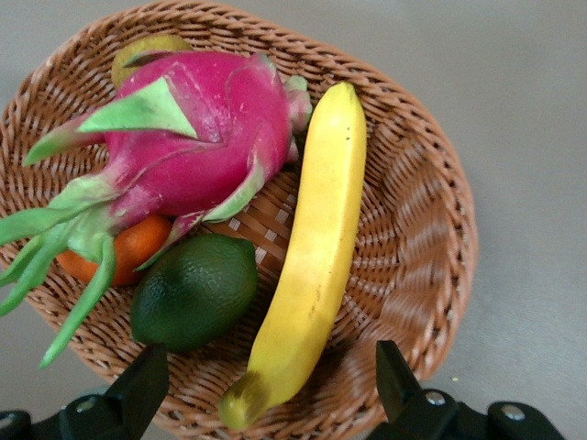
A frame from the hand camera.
Viewing this photo upside down, on which side of the banana does the small orange fruit at pixel 141,240 appear: left or right? Answer in JSON.
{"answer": "right"}
If you packed items into a bag while scanning the picture left to right, would the banana go in after the pink dragon fruit at pixel 198,127? Answer in JSON.
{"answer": "yes"}
Suppose the small orange fruit at pixel 141,240 gets bumped rightward in the photo. Does that move it toward the centre? Answer in JSON.
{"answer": "yes"}
